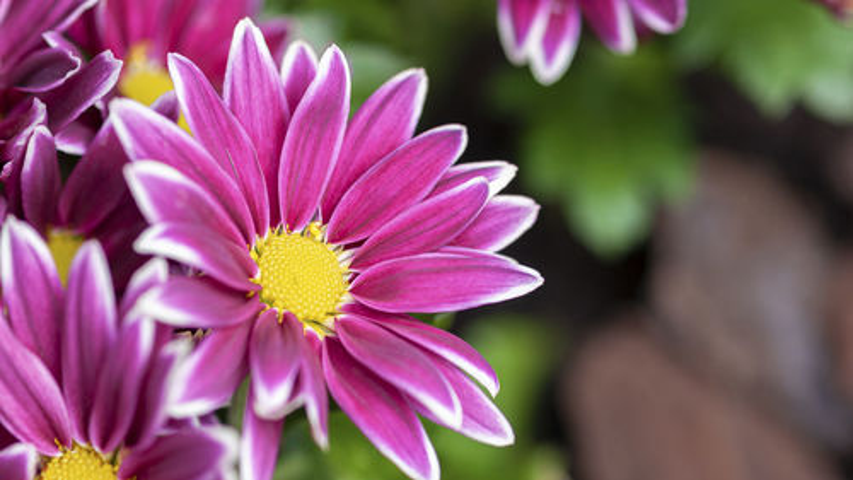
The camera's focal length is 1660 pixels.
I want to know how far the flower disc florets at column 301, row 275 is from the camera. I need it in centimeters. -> It's roughly 21.4 cm from the lens.
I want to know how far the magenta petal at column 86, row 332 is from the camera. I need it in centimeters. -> It's roughly 19.2 cm from the lens.
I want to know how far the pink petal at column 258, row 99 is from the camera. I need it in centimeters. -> It's roughly 21.0 cm from the lens.
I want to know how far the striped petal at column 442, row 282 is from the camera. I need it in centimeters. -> It's roughly 21.1 cm from the lens.
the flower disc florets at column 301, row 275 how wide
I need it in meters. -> Around 0.013 m, I'd say.
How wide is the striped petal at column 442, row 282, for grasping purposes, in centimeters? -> 0.7 cm wide.
